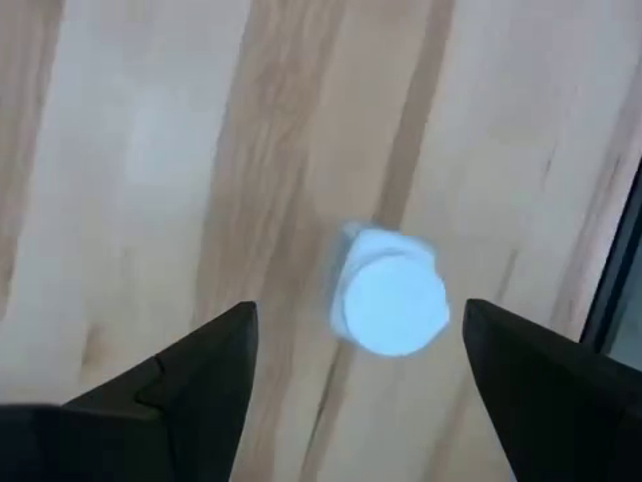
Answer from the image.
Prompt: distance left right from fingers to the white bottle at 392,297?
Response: right 15 mm

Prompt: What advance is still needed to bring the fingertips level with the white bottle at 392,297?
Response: 44 mm

